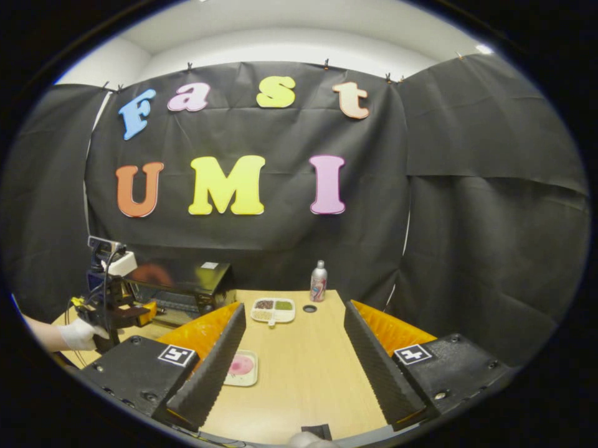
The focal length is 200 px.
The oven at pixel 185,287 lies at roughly 18 in from the camera.
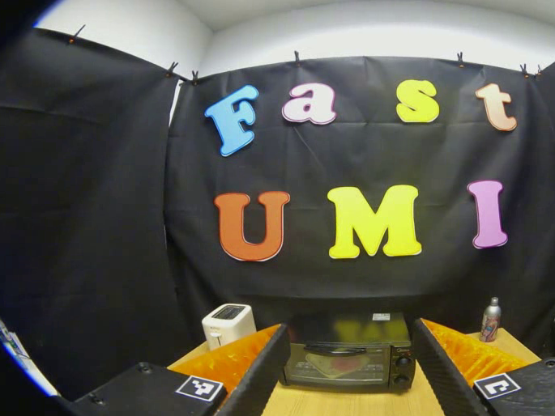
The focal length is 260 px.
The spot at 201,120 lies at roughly 43 in from the camera.
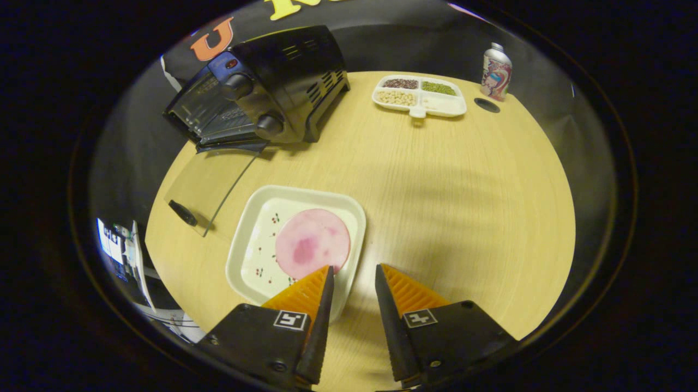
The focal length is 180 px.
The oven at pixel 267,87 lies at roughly 5 in from the camera.
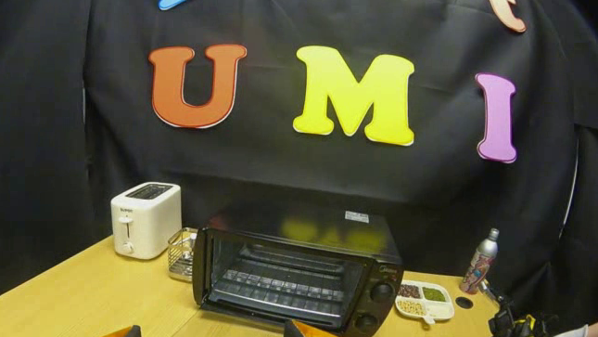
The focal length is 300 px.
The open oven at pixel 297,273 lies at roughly 22 in from the camera.
